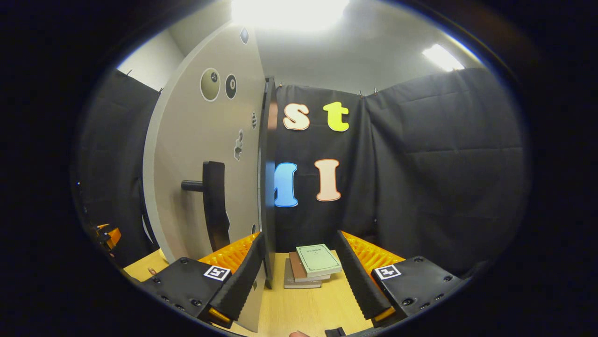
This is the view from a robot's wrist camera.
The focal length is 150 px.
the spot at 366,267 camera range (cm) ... 7.4
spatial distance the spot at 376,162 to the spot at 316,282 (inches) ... 31.3
